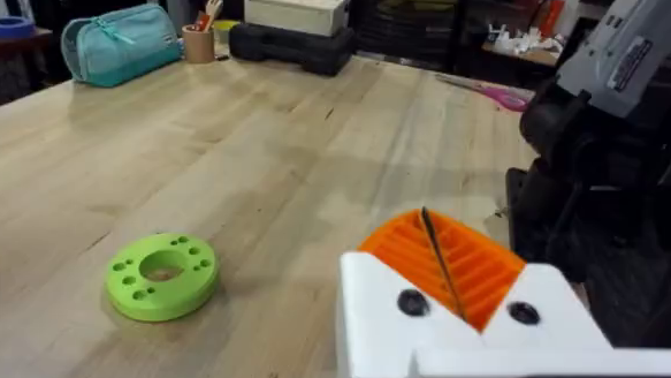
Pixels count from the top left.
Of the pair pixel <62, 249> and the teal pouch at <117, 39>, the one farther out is the teal pouch at <117, 39>.
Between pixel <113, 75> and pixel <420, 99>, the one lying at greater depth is pixel <420, 99>.
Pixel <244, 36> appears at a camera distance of 835 millimeters.
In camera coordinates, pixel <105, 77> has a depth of 655 millimeters.
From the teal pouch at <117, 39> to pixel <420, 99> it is 522 millimeters.
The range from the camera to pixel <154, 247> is 358 millimeters.
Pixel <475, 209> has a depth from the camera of 504 millimeters.
